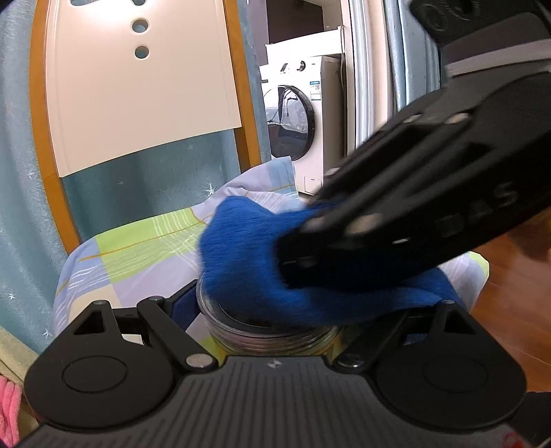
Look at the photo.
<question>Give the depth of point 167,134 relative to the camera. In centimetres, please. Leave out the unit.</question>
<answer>37.0</answer>
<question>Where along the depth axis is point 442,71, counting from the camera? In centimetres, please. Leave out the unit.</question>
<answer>98.0</answer>
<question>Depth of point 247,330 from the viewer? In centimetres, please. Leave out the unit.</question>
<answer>10.6</answer>
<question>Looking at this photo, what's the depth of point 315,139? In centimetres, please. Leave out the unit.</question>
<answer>133.2</answer>
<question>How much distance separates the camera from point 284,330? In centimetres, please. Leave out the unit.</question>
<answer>10.5</answer>
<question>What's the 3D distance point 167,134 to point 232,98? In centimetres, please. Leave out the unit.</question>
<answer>13.4</answer>
